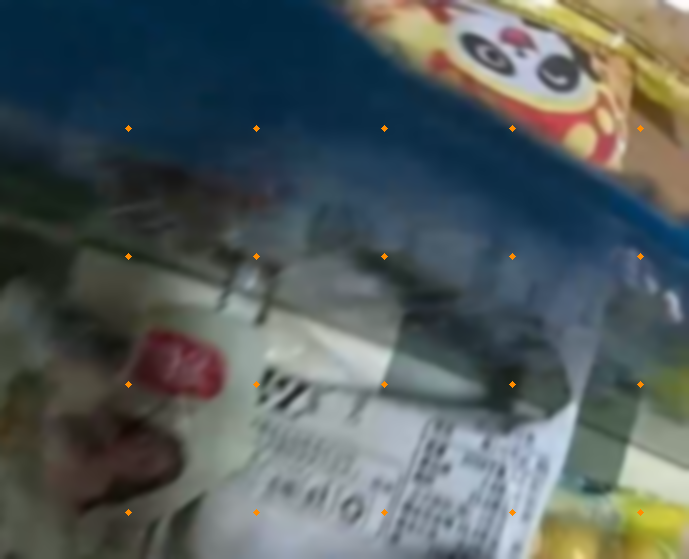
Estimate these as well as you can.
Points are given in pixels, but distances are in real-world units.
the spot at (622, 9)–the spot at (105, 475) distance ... 18.3 cm
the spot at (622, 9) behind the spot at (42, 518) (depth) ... 5.5 cm
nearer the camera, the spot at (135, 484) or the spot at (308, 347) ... the spot at (135, 484)
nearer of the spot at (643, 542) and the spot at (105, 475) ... the spot at (105, 475)
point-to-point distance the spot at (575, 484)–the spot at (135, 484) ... 11.8 cm
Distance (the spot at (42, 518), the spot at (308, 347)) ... 6.7 cm
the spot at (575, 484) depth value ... 16.7 cm
